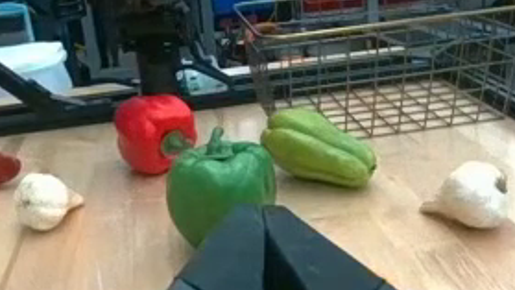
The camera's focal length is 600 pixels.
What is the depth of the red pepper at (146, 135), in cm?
57.6
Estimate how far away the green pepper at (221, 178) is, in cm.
43.9
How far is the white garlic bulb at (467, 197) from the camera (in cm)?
42.9
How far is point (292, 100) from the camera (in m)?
0.761
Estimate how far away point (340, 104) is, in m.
0.730
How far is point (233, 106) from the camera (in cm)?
76.7
